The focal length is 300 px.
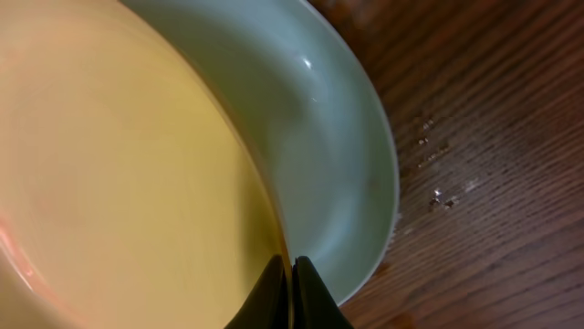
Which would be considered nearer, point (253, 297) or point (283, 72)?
point (253, 297)

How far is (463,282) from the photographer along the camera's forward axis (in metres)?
0.150

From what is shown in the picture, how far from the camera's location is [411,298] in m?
0.163

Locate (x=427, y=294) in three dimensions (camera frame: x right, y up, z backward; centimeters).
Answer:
(7.5, -7.1, -15.9)

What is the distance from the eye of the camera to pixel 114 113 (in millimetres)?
109

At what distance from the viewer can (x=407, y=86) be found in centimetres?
11.6

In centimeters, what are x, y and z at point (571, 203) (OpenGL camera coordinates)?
(11.7, -1.7, -12.2)

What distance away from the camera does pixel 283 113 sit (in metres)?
0.125

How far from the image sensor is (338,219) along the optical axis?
146 mm

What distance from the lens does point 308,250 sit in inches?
6.09

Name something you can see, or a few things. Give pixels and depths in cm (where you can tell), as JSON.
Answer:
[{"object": "white-bluish plate", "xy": [338, 155], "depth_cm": 13.1}, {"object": "yellow plate", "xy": [119, 174]}]

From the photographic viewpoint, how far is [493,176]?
124mm

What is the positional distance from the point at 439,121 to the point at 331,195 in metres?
0.056

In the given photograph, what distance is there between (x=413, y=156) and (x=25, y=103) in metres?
0.158

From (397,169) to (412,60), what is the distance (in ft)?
0.148

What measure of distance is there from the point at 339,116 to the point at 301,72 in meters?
0.024

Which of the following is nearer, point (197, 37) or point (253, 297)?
point (253, 297)
